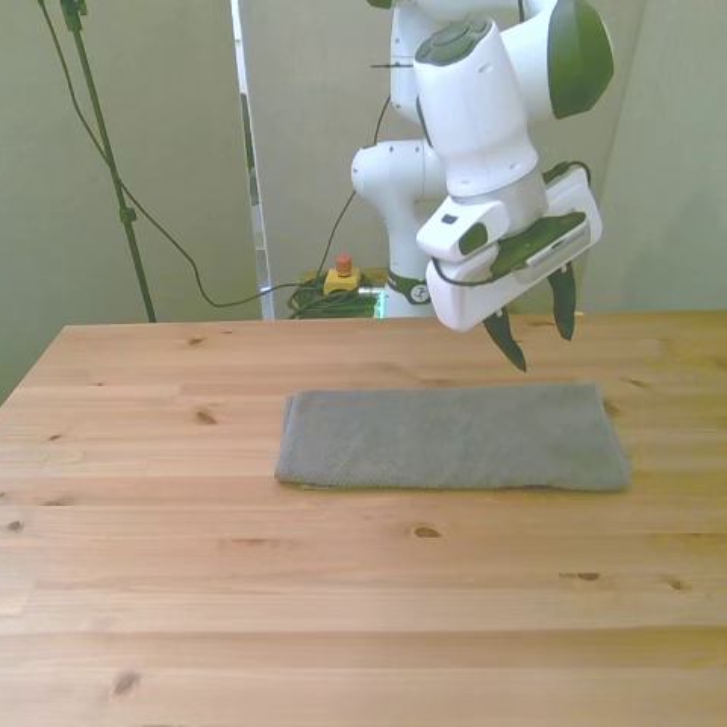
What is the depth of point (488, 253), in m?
0.569
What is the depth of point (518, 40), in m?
0.552
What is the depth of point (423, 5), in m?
0.729
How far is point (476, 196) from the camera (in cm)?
54.8
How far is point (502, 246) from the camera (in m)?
0.582
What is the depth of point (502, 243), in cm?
58.0
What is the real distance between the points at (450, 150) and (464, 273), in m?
0.114
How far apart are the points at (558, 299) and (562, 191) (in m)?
0.119
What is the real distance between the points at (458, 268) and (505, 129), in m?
0.126
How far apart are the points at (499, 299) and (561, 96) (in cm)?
19.5
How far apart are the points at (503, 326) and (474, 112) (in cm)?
22.3
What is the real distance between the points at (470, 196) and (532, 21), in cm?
17.2
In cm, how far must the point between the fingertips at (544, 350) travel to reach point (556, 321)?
3.6
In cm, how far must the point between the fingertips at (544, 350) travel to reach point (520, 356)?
4.5
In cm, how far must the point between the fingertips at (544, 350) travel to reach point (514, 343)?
5.9
